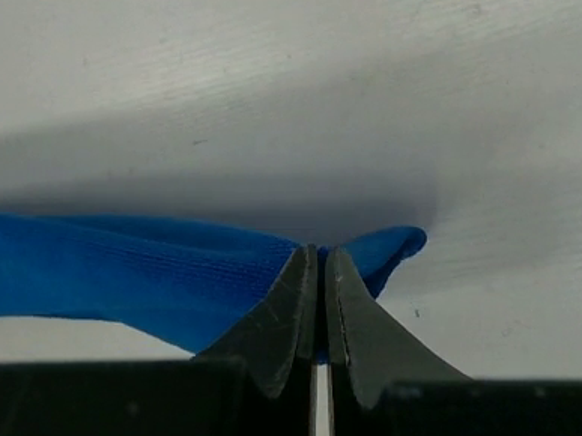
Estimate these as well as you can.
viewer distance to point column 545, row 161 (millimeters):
257
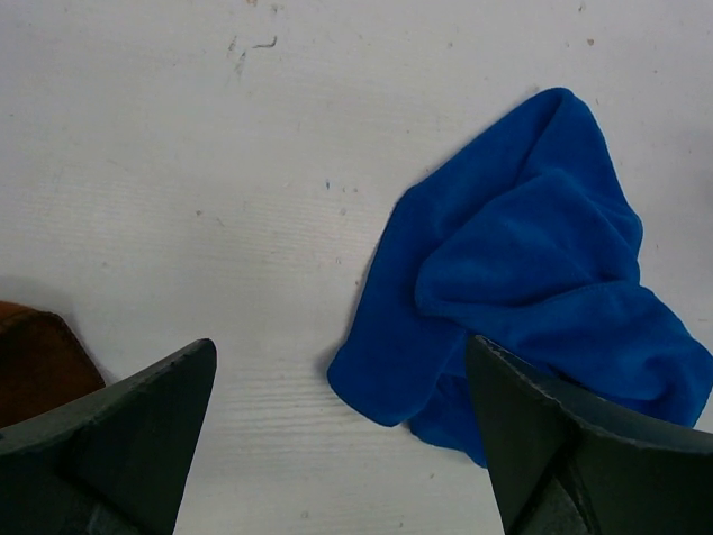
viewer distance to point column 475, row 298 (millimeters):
254
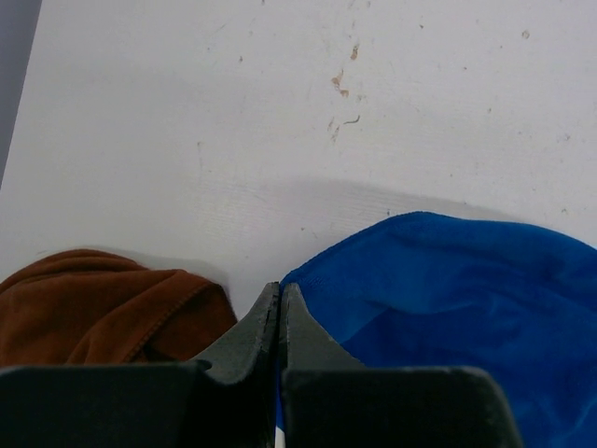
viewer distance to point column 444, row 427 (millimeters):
30
